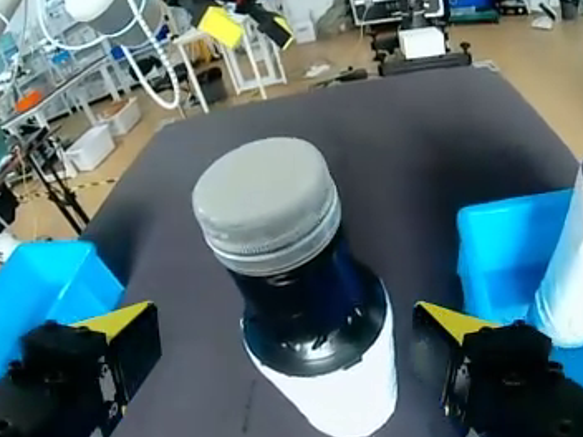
Q: Would a line sliding down from the top of the photo reach the grey cap at [265, 204] before the bottle at [317, 316]?
A: yes
Q: Suppose the image is rotated 180 degrees. Which of the bottle at [317, 316] or the grey cap at [265, 204] would end up nearer the top edge?
A: the bottle
